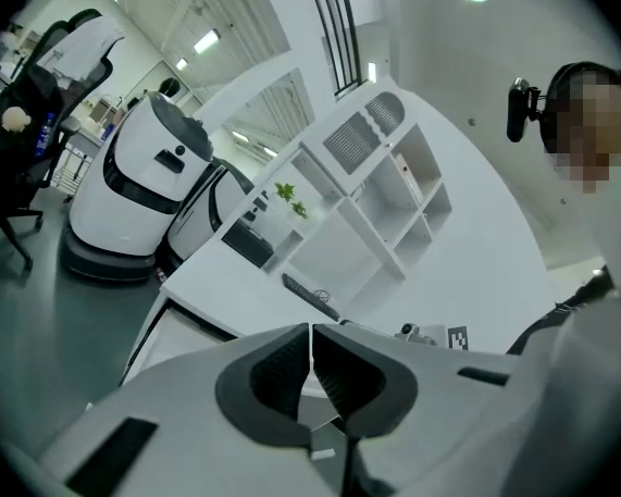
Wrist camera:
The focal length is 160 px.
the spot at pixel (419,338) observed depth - 18 centimetres.
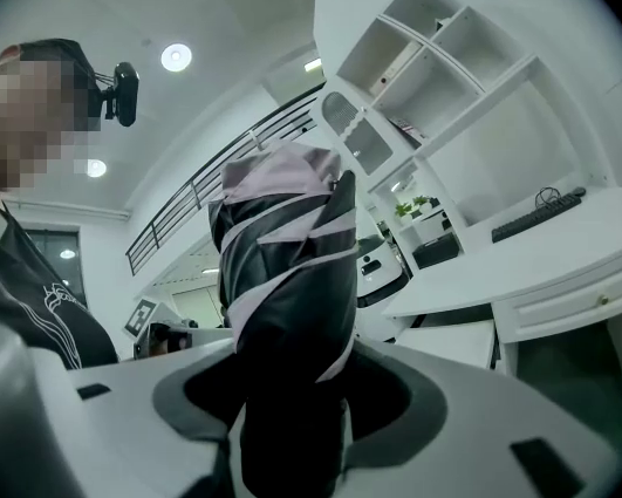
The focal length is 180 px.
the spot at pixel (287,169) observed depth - 9 centimetres.
